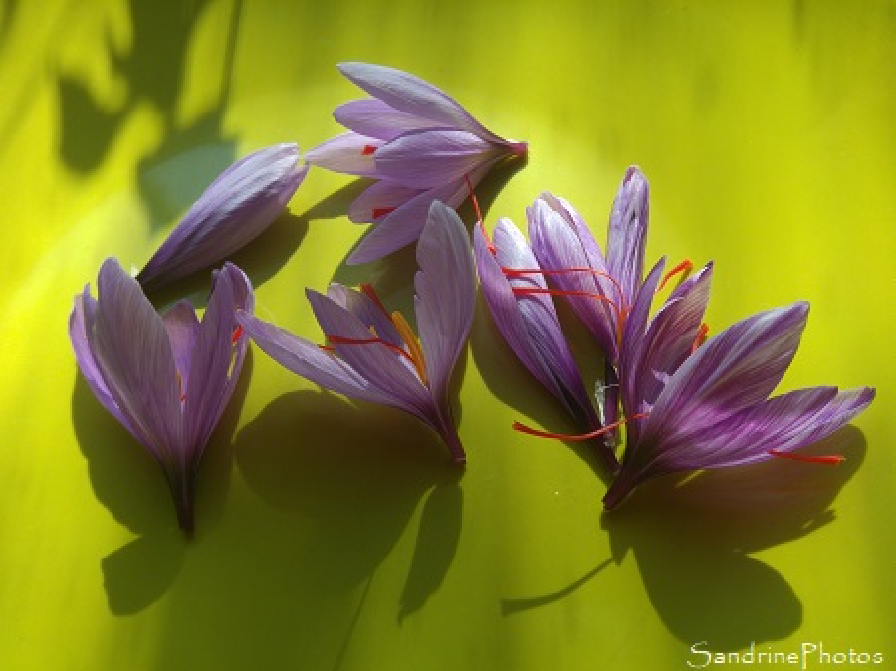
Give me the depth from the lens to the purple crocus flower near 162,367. The camera is 270 millimeters from the purple crocus flower near 162,367.
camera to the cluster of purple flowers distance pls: It's about 279 millimeters away.
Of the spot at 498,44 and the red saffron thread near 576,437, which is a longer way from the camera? The spot at 498,44, it's more distant.
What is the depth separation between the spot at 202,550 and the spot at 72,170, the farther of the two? I'd say 45 millimeters.
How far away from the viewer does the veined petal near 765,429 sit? It's about 265 millimeters away.
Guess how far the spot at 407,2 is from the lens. The spot at 407,2 sits about 334 millimeters away.
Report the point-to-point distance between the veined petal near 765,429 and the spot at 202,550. I'd say 95 millimeters.
